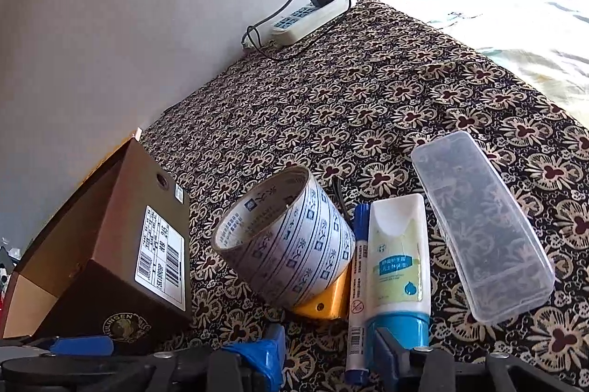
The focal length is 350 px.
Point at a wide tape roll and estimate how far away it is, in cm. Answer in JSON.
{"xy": [285, 239], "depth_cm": 20.2}
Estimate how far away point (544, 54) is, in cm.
45.0
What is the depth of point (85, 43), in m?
0.502
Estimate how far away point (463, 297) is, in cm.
20.6
